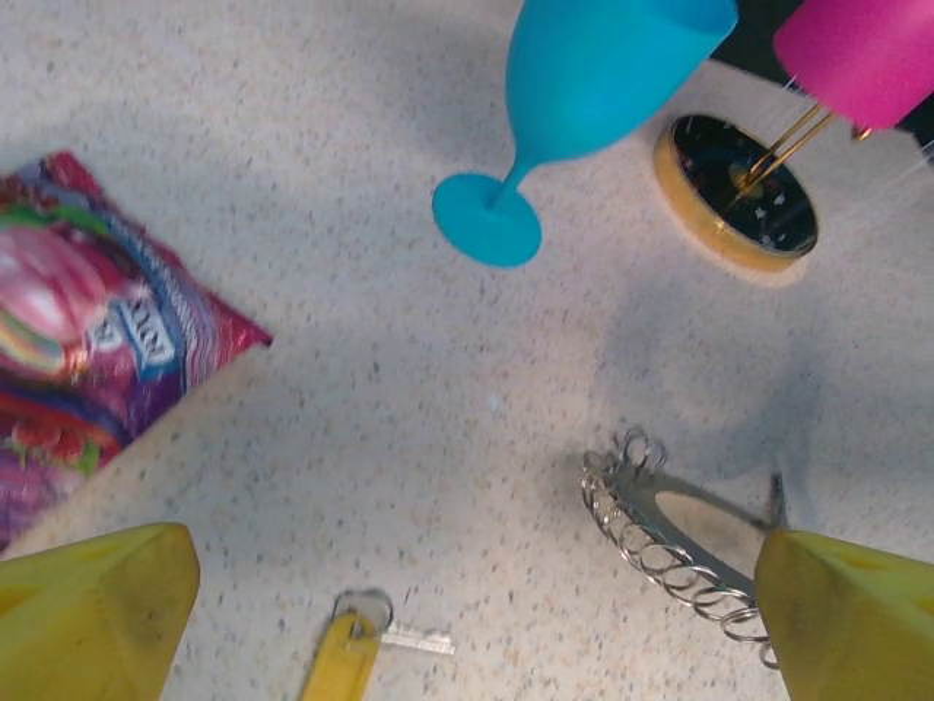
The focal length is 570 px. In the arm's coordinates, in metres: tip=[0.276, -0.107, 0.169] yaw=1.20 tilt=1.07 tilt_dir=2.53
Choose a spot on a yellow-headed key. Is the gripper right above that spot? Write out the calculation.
Yellow-headed key: pixel (349, 662)
Spot straight below the gripper: (313, 634)
Gap right in the picture ≈ 0.014 m
Gap up in the picture ≈ -0.009 m
Picture right, in the arm's axes = (cos(yaw), sin(yaw)) = (cos(1.20), sin(1.20)) = (0.362, 0.932)
Picture up, in the arm's axes = (-sin(yaw), cos(yaw)) = (-0.932, 0.362)
Move = gap right × picture right + gap up × picture up = 0.014 × (0.362, 0.932) + (-0.009) × (-0.932, 0.362) = (0.013, 0.010) m
Goal = tip + move = (0.276, -0.107) + (0.013, 0.010) = (0.289, -0.097) m
Length of the move = √(0.013² + 0.010²) = 0.016 m
Lined up (within 0.02 m)? 0.016 < 0.02, so yes
